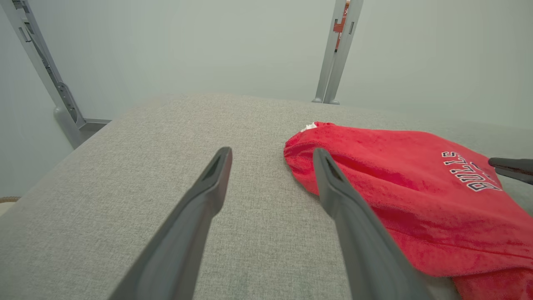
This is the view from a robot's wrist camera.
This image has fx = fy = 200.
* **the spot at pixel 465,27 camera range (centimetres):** 60
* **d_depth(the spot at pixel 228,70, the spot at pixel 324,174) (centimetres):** 64
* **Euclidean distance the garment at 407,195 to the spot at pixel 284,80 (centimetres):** 63
